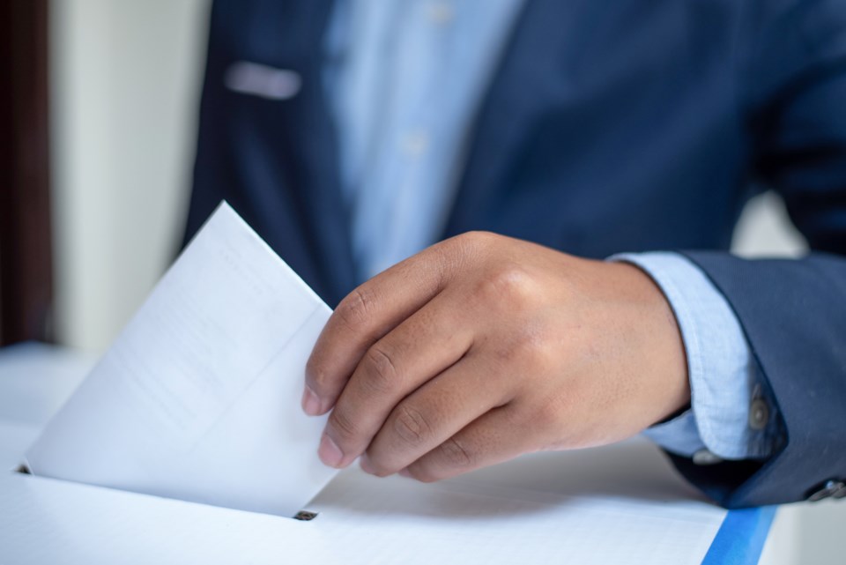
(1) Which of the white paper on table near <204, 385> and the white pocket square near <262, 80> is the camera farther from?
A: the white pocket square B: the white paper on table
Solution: A
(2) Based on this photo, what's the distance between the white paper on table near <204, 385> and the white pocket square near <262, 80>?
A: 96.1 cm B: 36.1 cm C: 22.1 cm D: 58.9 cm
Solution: B
